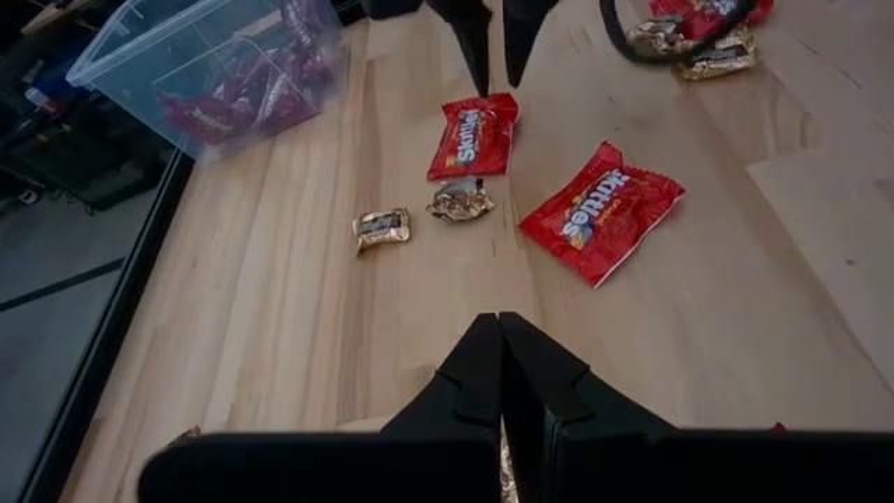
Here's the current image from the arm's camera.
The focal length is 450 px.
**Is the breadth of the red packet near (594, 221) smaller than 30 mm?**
No.

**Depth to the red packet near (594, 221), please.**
The distance from the camera to the red packet near (594, 221) is 27.6 cm.

